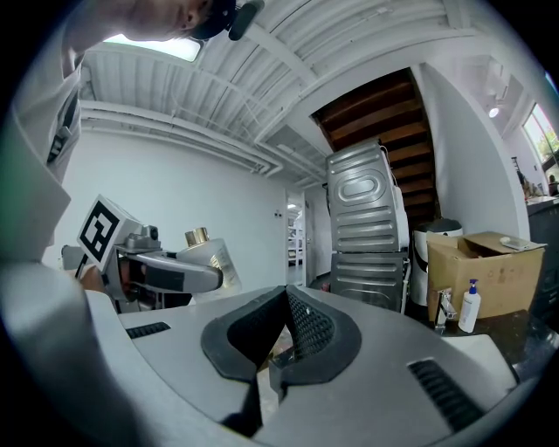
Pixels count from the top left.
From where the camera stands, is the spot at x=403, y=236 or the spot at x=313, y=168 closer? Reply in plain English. The spot at x=403, y=236, I think.
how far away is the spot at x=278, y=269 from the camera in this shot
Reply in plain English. Approximately 7.8 ft.
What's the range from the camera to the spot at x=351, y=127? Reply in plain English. 4.3 ft or so.
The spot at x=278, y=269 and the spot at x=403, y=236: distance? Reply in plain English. About 6.8 ft apart.
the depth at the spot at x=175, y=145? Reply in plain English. Looks like 4.5 ft.
